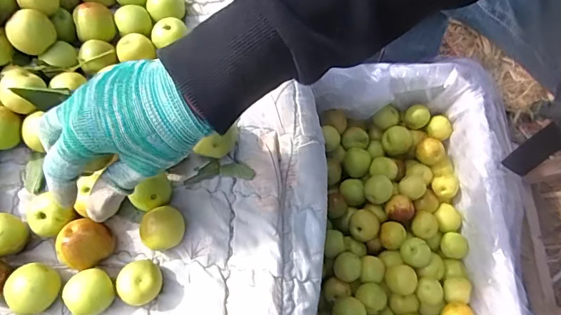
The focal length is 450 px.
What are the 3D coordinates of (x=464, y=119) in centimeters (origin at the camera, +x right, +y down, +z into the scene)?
(24.1, -5.0, 58.9)

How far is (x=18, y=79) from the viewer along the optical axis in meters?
0.377

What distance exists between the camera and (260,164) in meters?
0.399

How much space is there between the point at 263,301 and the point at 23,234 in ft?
0.653

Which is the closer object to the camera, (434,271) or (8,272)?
(8,272)

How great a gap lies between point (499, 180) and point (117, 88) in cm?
45.5

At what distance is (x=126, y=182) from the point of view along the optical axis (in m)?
0.299

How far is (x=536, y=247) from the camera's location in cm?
69.0

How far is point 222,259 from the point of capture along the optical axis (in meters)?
0.371

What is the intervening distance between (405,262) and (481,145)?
0.171 meters

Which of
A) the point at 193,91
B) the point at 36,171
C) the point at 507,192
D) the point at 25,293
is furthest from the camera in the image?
the point at 507,192

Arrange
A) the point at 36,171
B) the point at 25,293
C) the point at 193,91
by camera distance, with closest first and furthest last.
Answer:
1. the point at 193,91
2. the point at 25,293
3. the point at 36,171

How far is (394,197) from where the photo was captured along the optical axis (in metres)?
0.572

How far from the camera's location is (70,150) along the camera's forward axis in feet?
0.905

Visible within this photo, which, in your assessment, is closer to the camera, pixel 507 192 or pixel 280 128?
pixel 280 128

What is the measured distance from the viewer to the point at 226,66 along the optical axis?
0.271 metres

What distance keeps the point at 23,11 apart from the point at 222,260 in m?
0.271

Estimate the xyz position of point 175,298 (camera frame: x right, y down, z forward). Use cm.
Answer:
(-8.5, 11.4, 36.2)

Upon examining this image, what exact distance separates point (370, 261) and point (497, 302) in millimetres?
145

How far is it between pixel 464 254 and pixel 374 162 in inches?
6.43

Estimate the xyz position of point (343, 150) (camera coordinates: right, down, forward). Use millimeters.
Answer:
(87, -9, 618)

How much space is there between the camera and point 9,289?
1.103 feet

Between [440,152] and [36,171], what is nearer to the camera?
[36,171]
